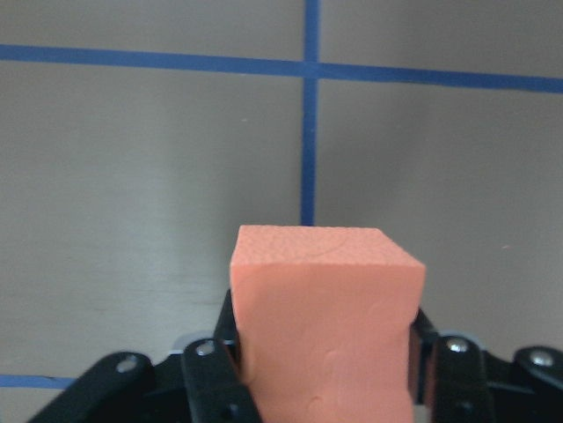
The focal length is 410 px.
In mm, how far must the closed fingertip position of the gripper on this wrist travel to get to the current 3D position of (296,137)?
144

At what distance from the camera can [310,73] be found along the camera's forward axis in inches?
10.47

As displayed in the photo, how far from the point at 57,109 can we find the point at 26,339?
16.8 cm

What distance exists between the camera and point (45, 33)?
10.23 inches

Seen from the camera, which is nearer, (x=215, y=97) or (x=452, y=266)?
(x=215, y=97)

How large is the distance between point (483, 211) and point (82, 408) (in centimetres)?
26.9

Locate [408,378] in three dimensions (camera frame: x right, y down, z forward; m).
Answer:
(0.039, 0.054, 0.133)

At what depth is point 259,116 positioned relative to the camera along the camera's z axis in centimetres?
27.1

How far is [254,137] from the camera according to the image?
0.27 metres

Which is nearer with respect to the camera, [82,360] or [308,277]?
[308,277]

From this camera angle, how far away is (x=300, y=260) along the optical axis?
0.424ft

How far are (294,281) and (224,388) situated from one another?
4.5 centimetres

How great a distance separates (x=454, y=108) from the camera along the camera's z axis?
10.69 inches

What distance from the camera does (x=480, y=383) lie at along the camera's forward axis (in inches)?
3.61

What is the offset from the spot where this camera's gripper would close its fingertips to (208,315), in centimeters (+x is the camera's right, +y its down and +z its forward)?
(-7.0, 3.8, 13.8)

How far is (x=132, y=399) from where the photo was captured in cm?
9.8

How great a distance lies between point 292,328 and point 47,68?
0.24 m

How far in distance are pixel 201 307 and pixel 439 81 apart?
224mm

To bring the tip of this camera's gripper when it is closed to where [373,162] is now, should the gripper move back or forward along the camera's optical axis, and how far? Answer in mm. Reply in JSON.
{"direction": "forward", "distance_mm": 118}

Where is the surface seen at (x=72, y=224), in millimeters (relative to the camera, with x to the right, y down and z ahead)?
(-149, 10, 284)

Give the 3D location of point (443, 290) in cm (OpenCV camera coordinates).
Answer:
(11.1, 5.8, 29.5)

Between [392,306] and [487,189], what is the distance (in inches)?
7.40

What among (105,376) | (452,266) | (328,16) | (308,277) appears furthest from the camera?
(452,266)

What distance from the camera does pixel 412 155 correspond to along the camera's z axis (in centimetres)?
27.7

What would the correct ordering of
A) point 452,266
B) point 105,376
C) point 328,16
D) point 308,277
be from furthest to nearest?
point 452,266 > point 328,16 > point 308,277 > point 105,376

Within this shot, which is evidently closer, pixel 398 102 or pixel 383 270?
pixel 383 270

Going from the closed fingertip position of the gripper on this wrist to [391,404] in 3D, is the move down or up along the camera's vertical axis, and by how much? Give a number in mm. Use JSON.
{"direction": "down", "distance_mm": 25}
